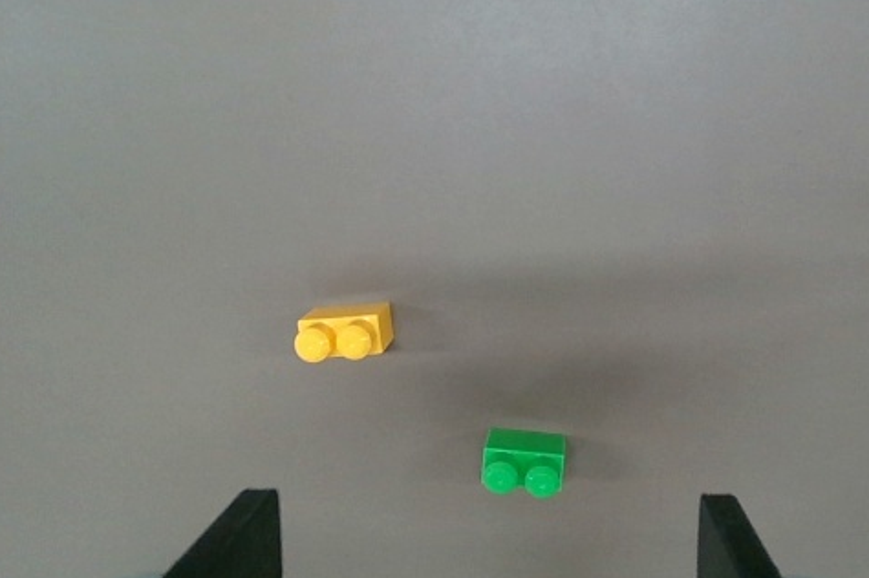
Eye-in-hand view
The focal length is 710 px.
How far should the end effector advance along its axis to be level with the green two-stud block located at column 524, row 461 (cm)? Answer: Estimated 36.6 centimeters.
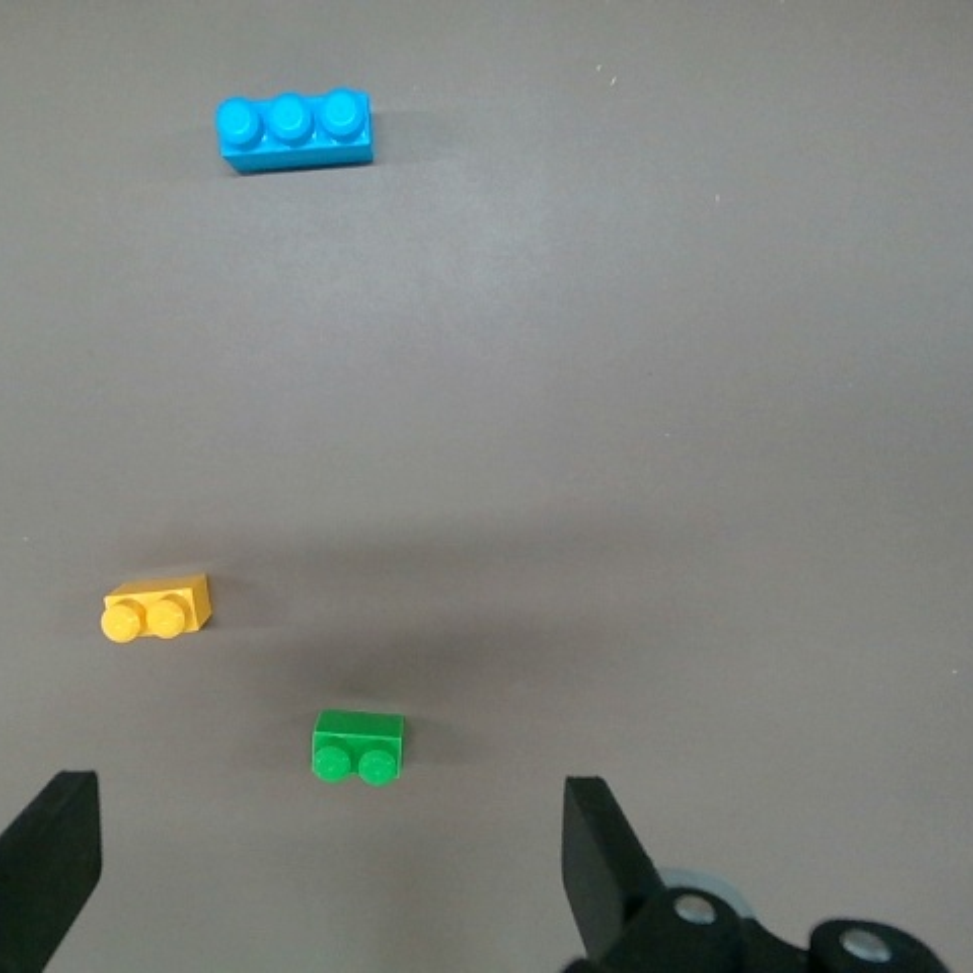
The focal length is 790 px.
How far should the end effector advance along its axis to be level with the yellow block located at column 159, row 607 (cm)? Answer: Estimated 35.4 centimeters.
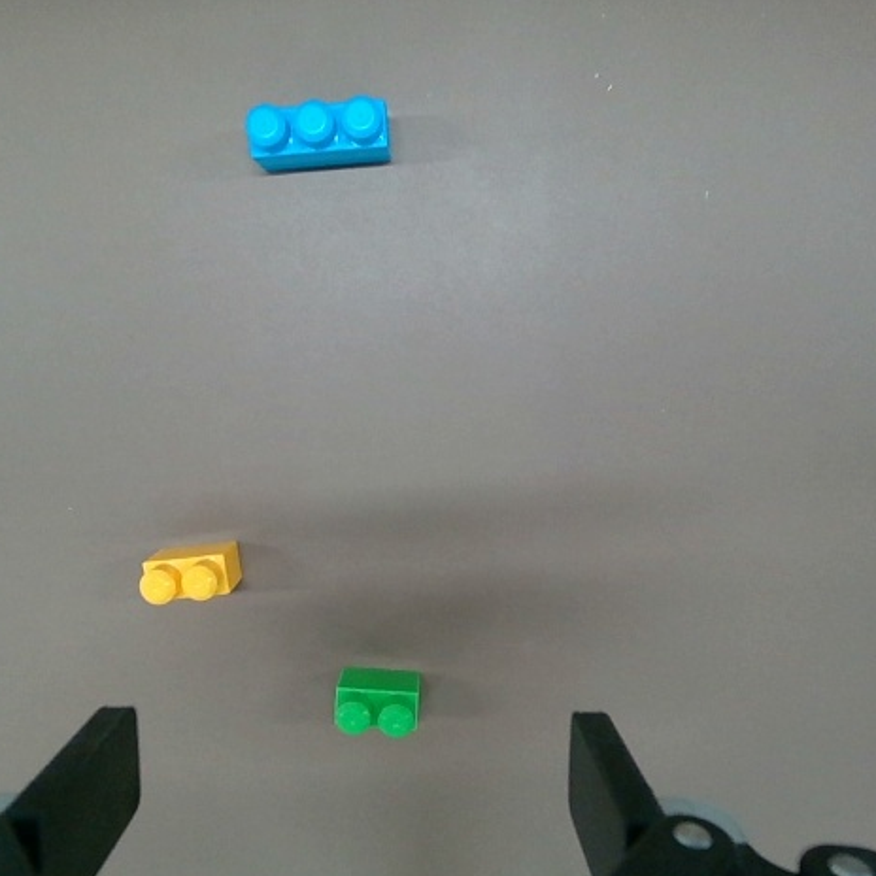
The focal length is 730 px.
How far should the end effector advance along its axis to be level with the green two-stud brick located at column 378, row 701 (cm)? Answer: Estimated 36.7 centimeters.
